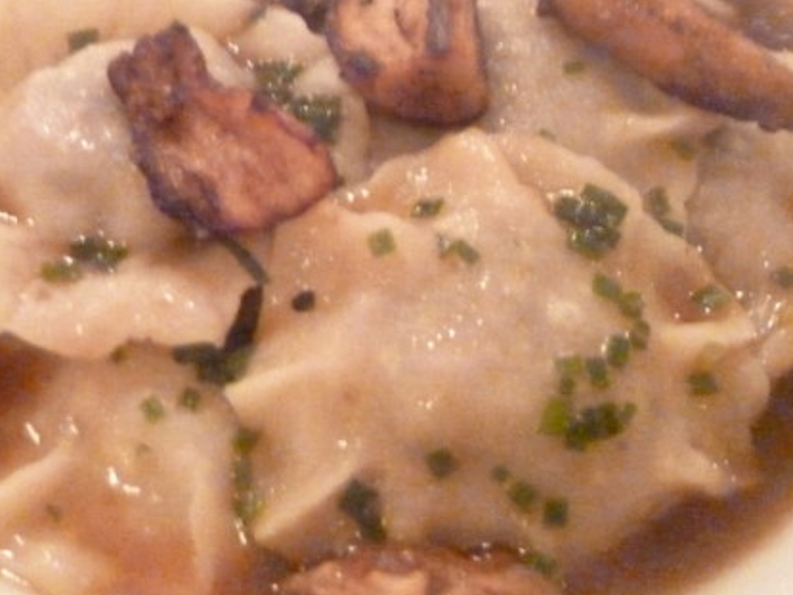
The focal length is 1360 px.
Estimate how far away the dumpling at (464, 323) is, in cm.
19.5
